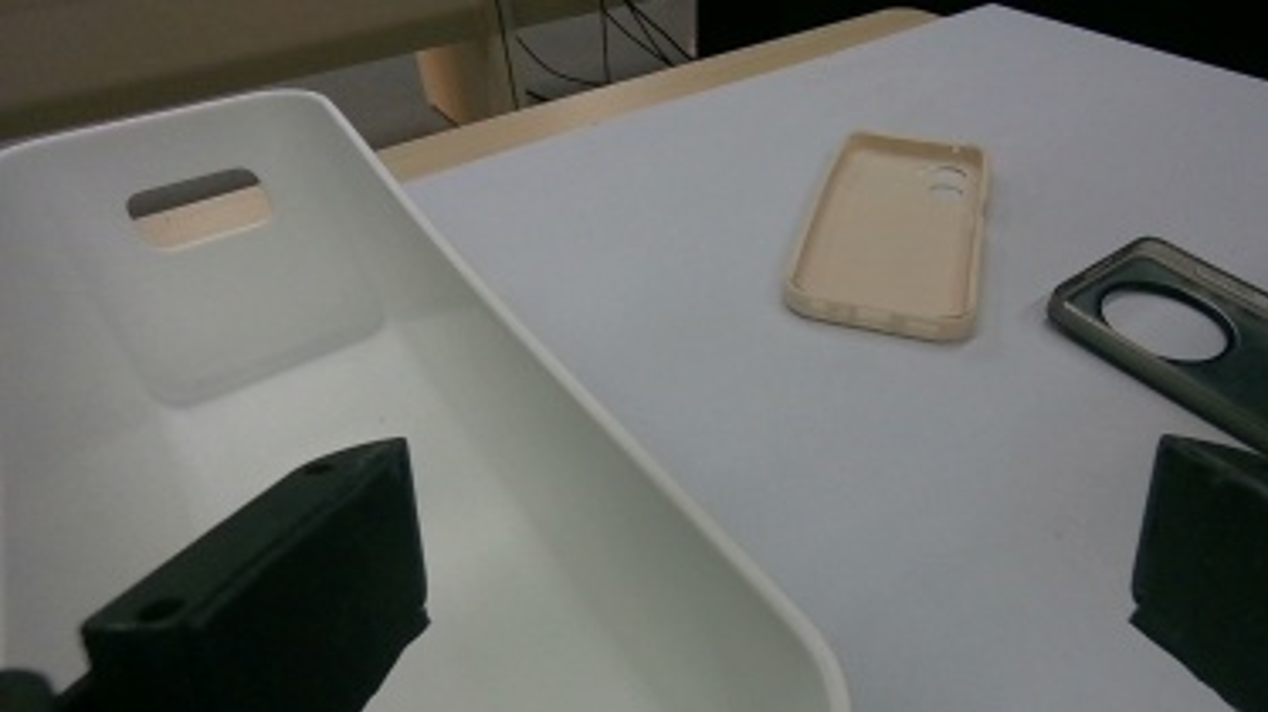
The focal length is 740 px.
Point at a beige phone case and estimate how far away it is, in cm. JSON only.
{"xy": [889, 232], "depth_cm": 36.4}
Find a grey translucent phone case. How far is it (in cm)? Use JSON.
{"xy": [1256, 364], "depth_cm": 29.1}
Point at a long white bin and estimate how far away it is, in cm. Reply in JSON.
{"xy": [561, 442], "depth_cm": 16.7}
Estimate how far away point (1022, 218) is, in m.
0.376
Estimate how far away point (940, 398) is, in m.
0.279
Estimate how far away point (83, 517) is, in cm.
19.9
